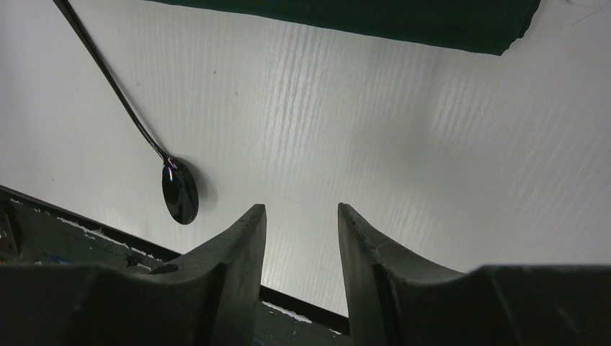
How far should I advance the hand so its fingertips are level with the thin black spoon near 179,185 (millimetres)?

Approx. 66 millimetres.

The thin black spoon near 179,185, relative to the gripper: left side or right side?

It's left for the thin black spoon near 179,185.

